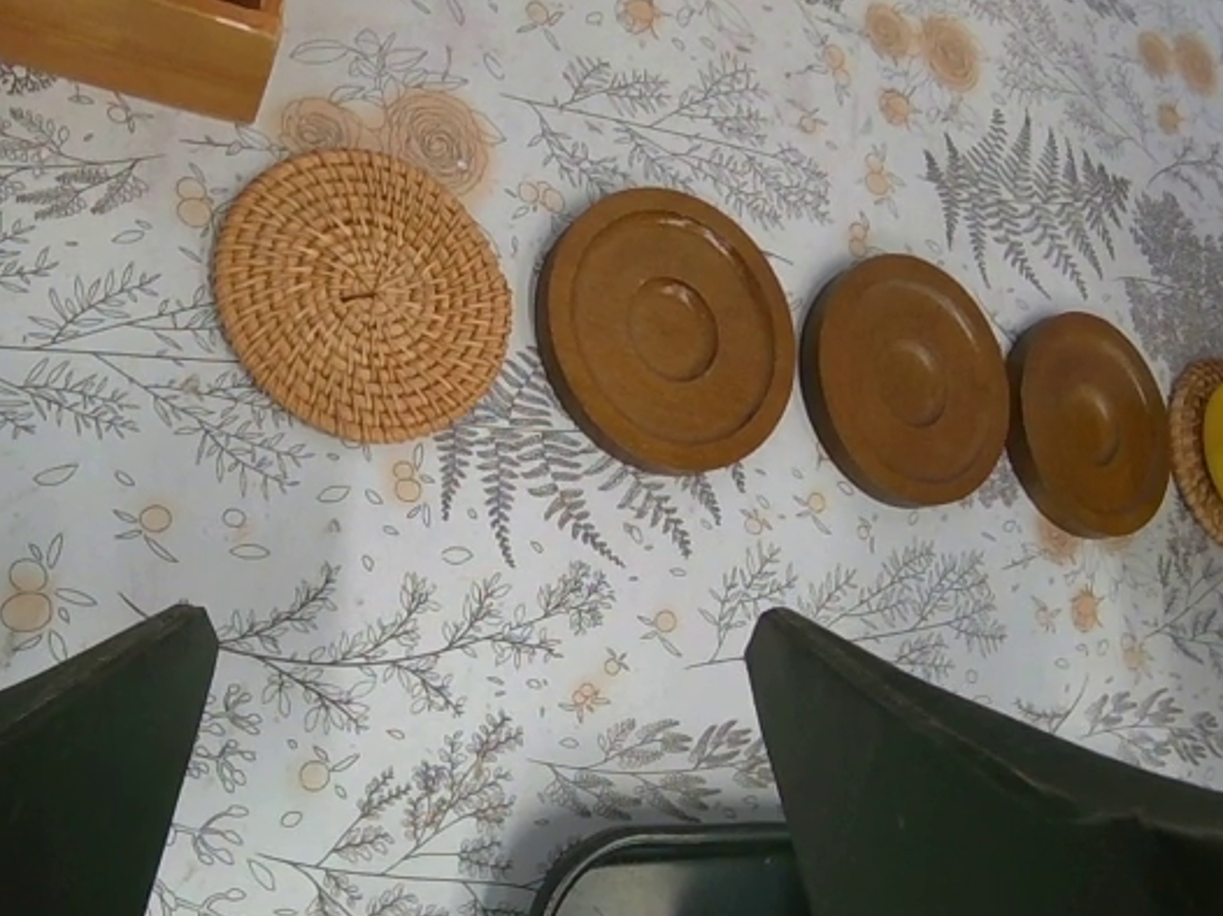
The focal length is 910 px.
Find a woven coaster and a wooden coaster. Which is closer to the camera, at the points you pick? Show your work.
Woven coaster: pixel (363, 291), depth ≈ 29.3 cm
Wooden coaster: pixel (663, 312), depth ≈ 34.0 cm
Compare the depths: 29.3 < 34.0
Closer: woven coaster
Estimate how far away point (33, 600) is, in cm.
24.8
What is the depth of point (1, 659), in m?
0.24
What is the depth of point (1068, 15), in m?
0.49
